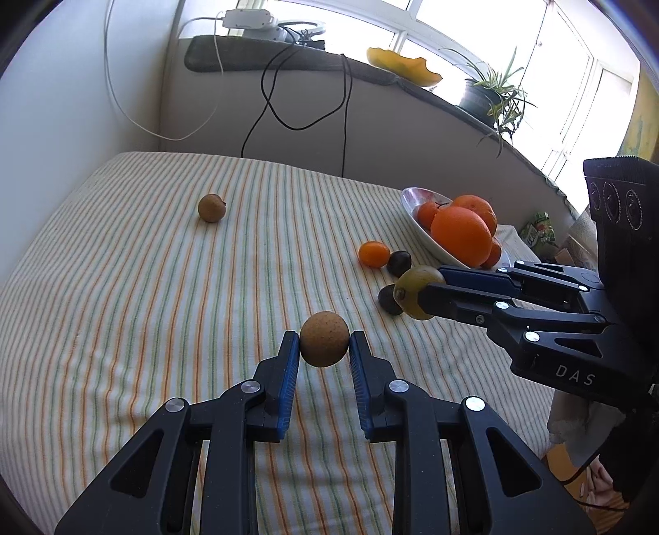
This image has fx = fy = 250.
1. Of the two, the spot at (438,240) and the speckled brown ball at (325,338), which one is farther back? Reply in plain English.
Of the spot at (438,240) and the speckled brown ball at (325,338), the camera is farther from the spot at (438,240).
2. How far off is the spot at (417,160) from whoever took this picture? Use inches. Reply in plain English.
The distance between the lens and the spot at (417,160) is 21.1 inches.
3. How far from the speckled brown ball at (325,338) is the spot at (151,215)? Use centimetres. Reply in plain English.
Between the spot at (151,215) and the speckled brown ball at (325,338), the distance is 19.9 centimetres.
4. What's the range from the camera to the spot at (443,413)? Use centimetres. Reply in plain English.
The distance from the camera to the spot at (443,413) is 6.8 centimetres.
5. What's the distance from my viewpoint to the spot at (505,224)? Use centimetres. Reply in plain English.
The spot at (505,224) lies at roughly 72.3 centimetres from the camera.
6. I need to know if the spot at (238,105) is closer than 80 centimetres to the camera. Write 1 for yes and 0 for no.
1
